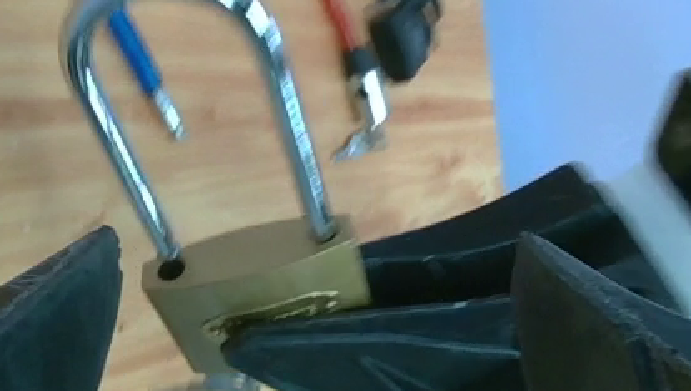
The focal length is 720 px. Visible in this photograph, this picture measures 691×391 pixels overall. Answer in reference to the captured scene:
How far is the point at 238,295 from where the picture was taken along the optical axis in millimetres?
186

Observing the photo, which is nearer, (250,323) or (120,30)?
(250,323)

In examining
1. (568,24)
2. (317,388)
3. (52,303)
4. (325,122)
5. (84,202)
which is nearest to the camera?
(52,303)

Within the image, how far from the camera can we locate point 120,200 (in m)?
0.393

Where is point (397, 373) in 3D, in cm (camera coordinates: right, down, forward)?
(1.5, 5.1, 20.9)

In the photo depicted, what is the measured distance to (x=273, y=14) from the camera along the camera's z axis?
1.646 feet

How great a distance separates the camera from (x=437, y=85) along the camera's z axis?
680mm

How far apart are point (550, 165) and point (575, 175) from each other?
1.929ft

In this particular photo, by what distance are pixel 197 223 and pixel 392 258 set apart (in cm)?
24.1

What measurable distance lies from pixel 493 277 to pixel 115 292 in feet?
0.401

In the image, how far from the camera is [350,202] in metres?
0.562

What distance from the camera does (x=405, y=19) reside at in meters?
0.593

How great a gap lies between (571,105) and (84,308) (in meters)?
0.724

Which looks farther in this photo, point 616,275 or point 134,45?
point 134,45

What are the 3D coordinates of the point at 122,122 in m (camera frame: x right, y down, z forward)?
(-0.124, -0.041, 0.396)

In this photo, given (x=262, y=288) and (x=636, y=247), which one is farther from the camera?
(x=636, y=247)

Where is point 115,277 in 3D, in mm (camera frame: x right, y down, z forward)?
(-47, 17, 146)

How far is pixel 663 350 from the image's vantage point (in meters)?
0.090

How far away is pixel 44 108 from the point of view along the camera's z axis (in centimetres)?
35.8

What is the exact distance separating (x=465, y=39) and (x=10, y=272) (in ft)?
1.709

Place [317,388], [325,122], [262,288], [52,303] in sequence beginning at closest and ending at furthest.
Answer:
[52,303] → [262,288] → [317,388] → [325,122]

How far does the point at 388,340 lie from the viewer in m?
0.198

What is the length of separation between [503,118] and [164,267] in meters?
0.679
